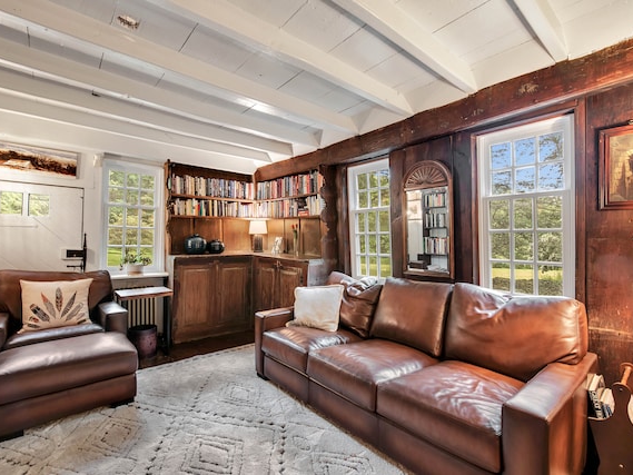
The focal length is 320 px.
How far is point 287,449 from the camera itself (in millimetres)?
1904

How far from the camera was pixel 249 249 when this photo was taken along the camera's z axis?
516 centimetres

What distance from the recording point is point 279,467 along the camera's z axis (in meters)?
1.76

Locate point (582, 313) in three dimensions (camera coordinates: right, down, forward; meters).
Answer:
(1.54, 0.44, 1.83)

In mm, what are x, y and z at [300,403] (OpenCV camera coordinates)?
(-114, 1249, 2434)

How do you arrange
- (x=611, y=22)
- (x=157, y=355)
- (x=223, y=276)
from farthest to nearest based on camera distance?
(x=223, y=276) → (x=157, y=355) → (x=611, y=22)

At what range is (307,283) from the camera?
3.70 meters

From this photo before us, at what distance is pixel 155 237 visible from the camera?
4.38m

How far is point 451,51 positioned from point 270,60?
1.26 meters

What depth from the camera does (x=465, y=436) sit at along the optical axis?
4.67 feet

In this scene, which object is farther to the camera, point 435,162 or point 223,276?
point 223,276

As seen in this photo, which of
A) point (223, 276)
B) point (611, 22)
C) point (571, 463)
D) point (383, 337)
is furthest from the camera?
point (223, 276)

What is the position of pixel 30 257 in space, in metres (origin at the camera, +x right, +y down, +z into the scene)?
(-2.99, 0.21, 3.46)

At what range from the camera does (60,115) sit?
3.17 m

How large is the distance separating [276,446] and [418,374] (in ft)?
3.13

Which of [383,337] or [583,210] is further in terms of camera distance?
[383,337]

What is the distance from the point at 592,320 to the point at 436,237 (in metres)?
1.23

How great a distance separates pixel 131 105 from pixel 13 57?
3.30ft

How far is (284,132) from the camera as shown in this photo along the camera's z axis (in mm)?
3646

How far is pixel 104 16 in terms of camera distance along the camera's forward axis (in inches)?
73.0

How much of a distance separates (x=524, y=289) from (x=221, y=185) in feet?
12.8

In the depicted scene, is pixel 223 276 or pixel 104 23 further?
pixel 223 276

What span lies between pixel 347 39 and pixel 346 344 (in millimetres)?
2157
